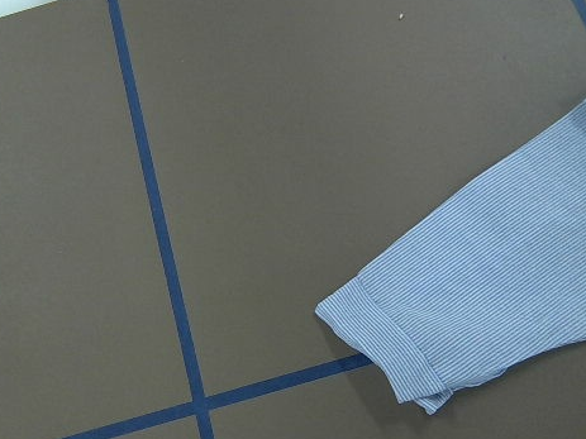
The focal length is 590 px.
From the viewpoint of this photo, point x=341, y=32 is 53.2 cm away.
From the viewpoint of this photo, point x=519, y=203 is 46.9 cm away.
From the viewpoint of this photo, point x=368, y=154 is 49.3 cm away.
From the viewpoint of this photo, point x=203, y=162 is 50.3 cm away.
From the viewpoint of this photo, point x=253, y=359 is 44.9 cm away.
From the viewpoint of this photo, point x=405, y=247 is 46.5 cm away.
